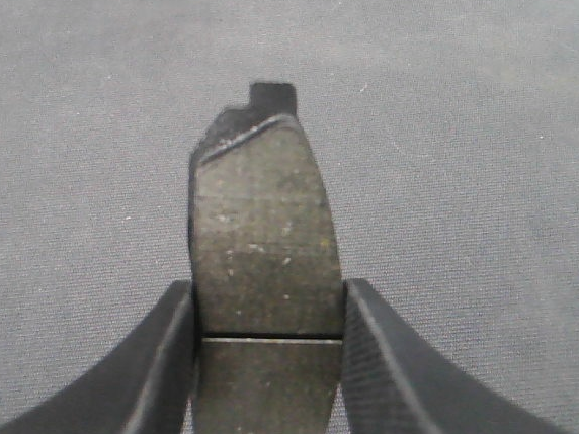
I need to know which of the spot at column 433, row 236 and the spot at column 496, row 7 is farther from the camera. The spot at column 496, row 7.
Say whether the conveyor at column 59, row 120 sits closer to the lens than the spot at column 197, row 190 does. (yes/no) No.
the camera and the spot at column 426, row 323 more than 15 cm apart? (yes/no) Yes.
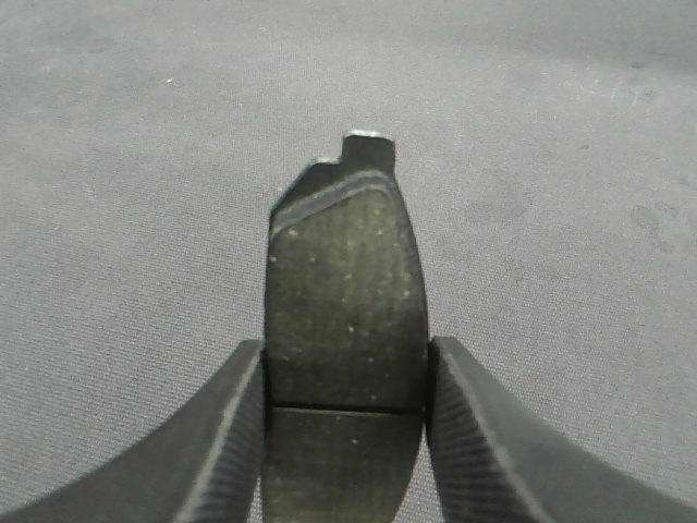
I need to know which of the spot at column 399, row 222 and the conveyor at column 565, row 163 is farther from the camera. The conveyor at column 565, row 163.
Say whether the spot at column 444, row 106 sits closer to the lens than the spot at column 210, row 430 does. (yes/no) No.
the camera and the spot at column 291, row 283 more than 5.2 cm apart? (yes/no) Yes.
